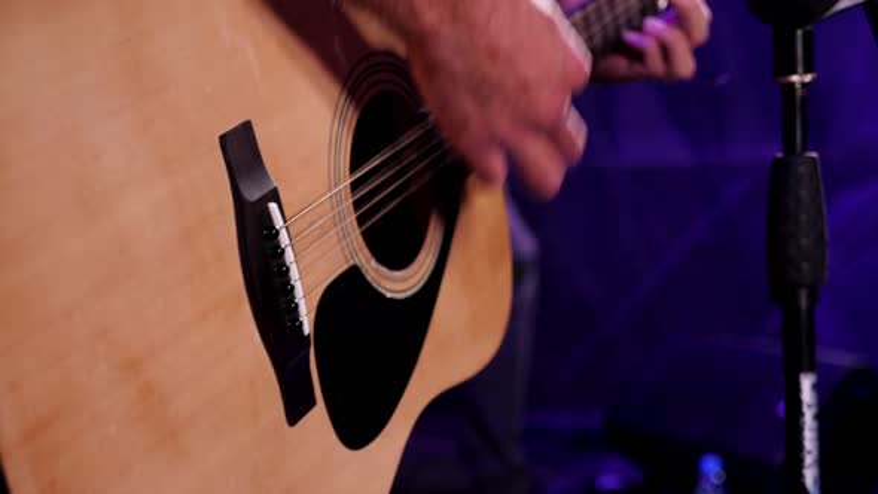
What's the physical length of the soundhole rosette at pixel (386, 179)?
(A) 26cm
(B) 13cm
(C) 50cm
(D) 7cm
B

Need depth of the soundhole rosette at pixel (386, 179) from the camera.
(A) 144cm
(B) 81cm
B

Give me the direct distance from the guitar soundhole at pixel (392, 180) to the guitar bridge at pixel (270, 270).
(A) 13cm
(B) 28cm
A

Which is largest, the guitar bridge at pixel (270, 270) or the guitar soundhole at pixel (392, 180)?
(A) the guitar bridge
(B) the guitar soundhole
A

checking depth order, the guitar bridge at pixel (270, 270) or the guitar soundhole at pixel (392, 180) nearer the camera?
(A) the guitar soundhole
(B) the guitar bridge
B

